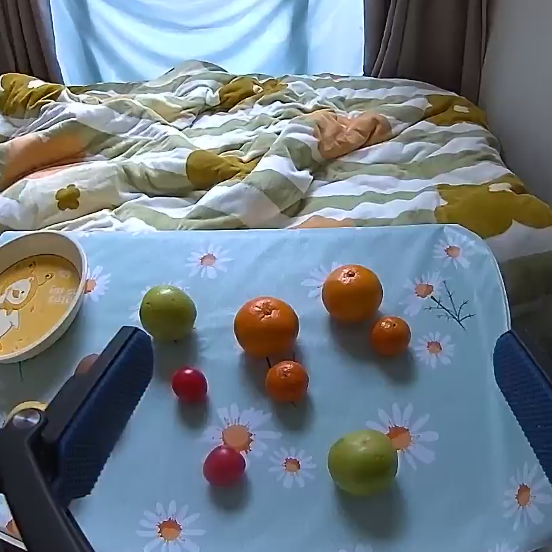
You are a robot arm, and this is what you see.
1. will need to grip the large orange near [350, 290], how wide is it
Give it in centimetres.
Around 5.8 cm
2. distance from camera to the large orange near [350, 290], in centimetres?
Around 37.1 cm
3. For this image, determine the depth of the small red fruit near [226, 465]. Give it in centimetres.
Around 26.1 cm
